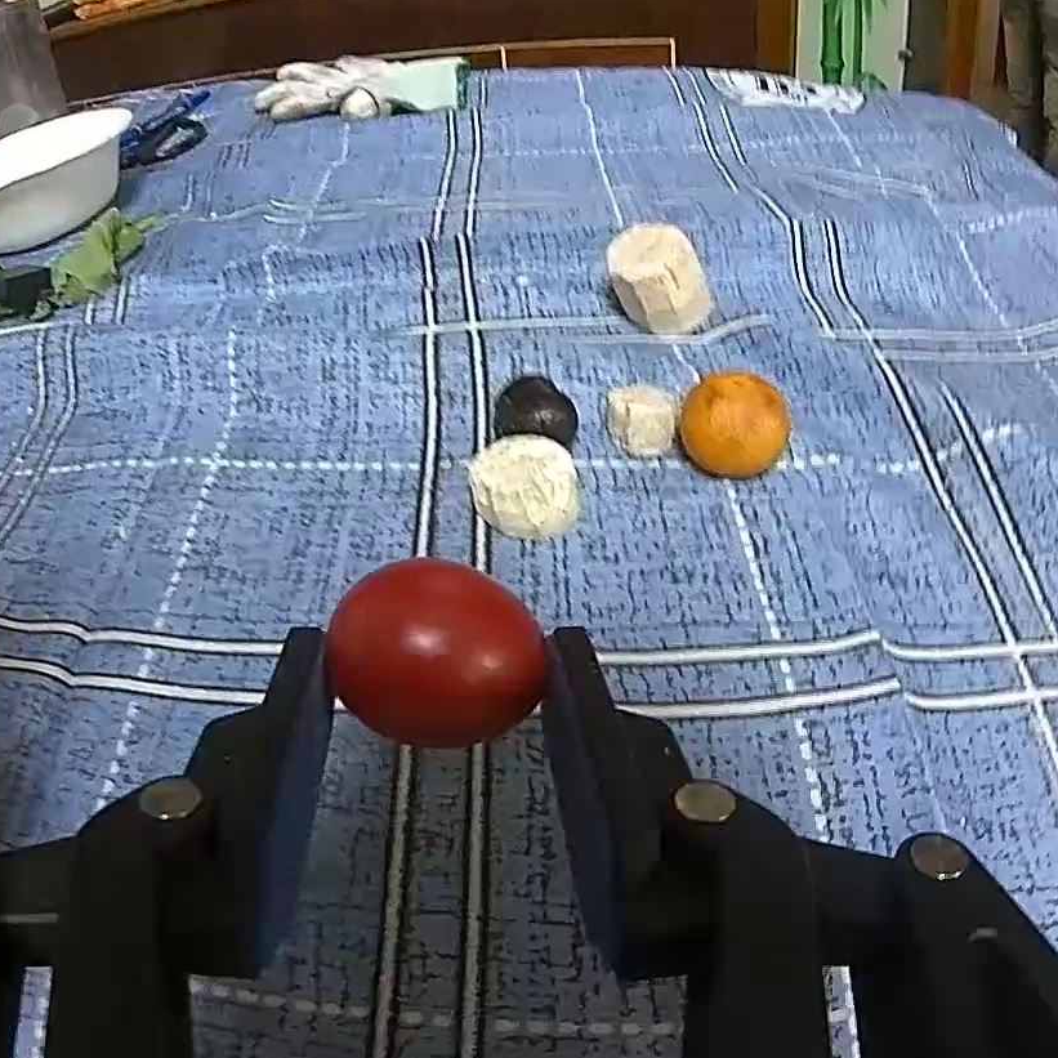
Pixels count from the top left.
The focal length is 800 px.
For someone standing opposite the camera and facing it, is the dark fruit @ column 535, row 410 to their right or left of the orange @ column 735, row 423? right
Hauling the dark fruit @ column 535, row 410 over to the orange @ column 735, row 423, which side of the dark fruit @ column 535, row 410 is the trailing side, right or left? left
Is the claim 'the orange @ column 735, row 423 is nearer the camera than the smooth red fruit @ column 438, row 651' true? no
